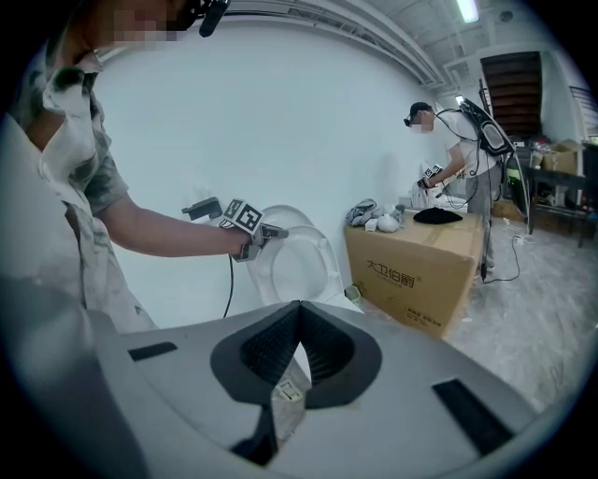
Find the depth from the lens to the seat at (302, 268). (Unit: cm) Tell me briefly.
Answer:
Close to 68 cm.
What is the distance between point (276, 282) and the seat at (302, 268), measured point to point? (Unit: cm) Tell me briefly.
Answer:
Somewhere around 14 cm.
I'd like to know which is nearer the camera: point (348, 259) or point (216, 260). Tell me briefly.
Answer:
Point (216, 260).
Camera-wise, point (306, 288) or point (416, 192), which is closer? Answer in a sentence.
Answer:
I'd say point (306, 288).
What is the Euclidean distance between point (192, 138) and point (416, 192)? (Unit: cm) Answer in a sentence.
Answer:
It's about 178 cm.
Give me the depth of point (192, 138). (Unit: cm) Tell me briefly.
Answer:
Approximately 58 cm.
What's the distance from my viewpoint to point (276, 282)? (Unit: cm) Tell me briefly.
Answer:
62 cm or so.
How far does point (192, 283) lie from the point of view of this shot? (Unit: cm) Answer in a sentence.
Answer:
I'd say 69 cm.
